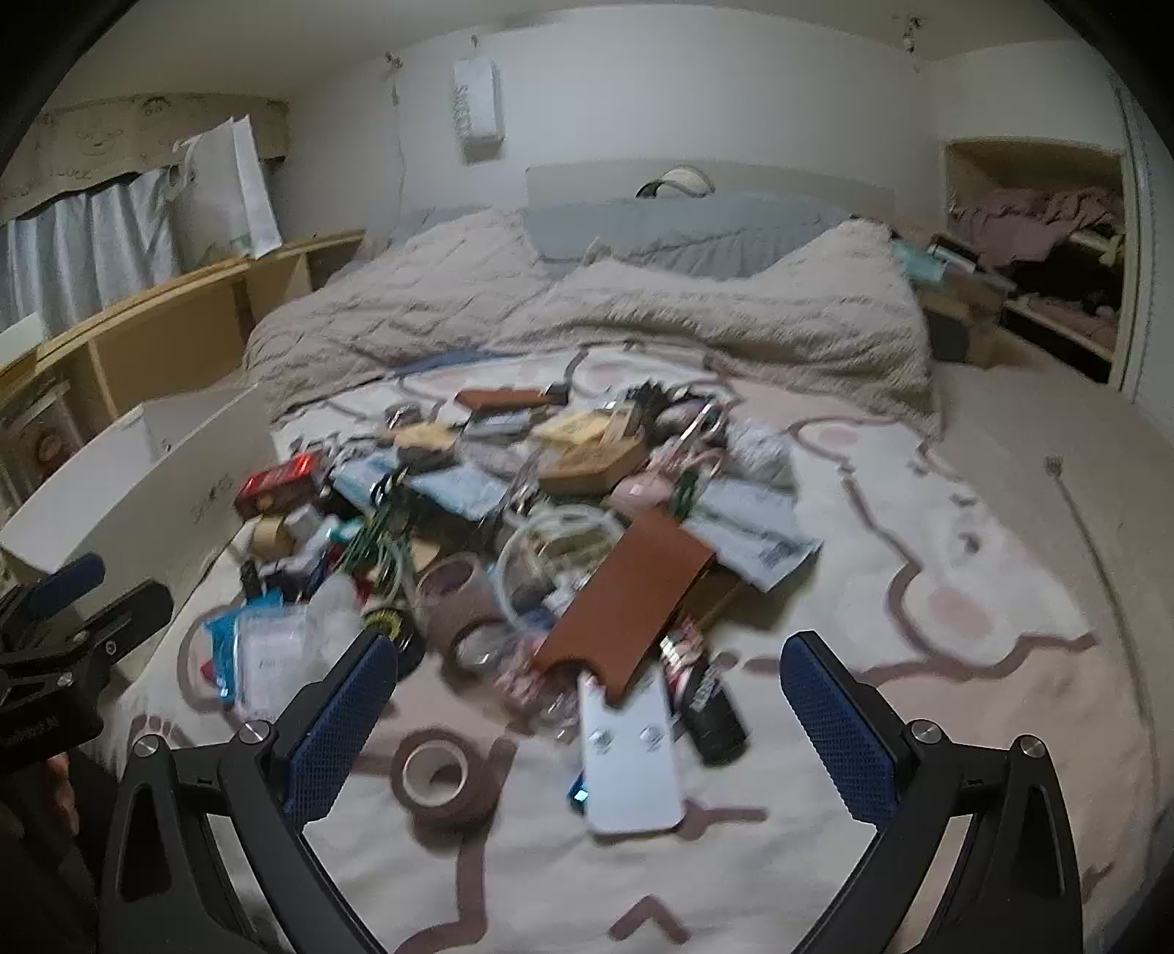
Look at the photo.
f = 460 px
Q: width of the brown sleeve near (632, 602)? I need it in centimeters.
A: 4.5 cm
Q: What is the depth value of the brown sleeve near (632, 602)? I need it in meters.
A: 0.217 m
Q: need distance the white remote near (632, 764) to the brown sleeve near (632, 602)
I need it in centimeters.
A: 7.8 cm
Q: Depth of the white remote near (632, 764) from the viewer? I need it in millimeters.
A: 167 mm
